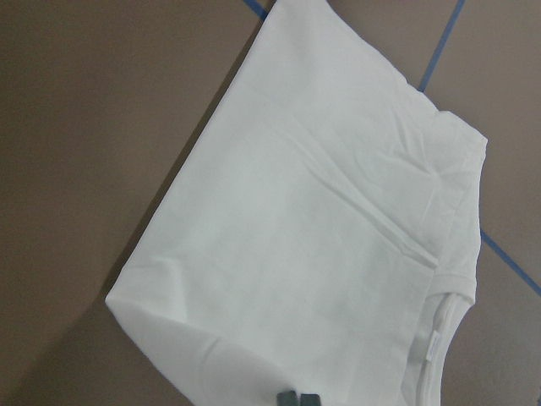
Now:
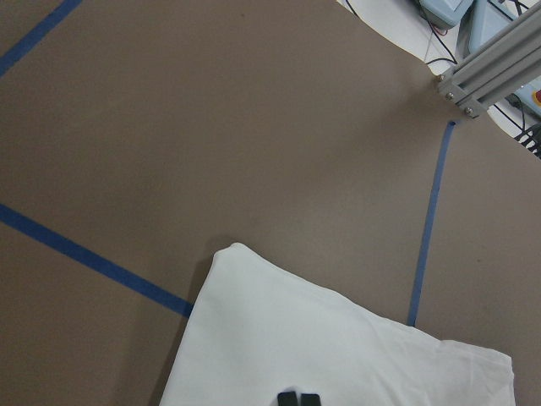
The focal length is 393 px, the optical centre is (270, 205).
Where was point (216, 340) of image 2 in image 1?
[283, 42]
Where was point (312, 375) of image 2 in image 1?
[346, 94]
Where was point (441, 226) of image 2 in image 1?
[459, 27]
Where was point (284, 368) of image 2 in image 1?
[327, 81]
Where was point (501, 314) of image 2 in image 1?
[488, 108]
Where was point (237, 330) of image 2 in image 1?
[298, 41]
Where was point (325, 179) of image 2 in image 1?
out of view
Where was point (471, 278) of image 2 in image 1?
[472, 74]
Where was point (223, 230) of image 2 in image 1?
out of view
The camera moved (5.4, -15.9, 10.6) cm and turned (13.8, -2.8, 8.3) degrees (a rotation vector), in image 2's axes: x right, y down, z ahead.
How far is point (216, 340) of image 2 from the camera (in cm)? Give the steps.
Match in image 1: (283, 42)
Lens distortion: small
With the camera's turn undone = (283, 42) rotated by (-13.8, 2.8, -8.3) degrees = (285, 143)
Parallax in y = 143 − 340 = -197 px
Pixels from centre = 143 − 205 = -62 px
Depth = (focal length × move down − pixels from centre × move ahead) / parallax = (393 × (-15.9) − (-62) × 10.6) / (-197) = (-6248.7 − (-657.2)) / (-197) = -5591.5 / (-197) = 28.4 cm
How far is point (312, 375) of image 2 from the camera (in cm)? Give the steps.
Match in image 1: (346, 94)
Lens distortion: small
With the camera's turn undone = (346, 94) rotated by (-13.8, 2.8, -8.3) degrees = (353, 180)
Parallax in y = 180 − 375 = -195 px
Pixels from centre = 180 − 205 = -25 px
Depth = (focal length × move down − pixels from centre × move ahead) / parallax = (393 × (-15.9) − (-25) × 10.6) / (-195) = (-6248.7 − (-265)) / (-195) = -5983.7 / (-195) = 30.7 cm
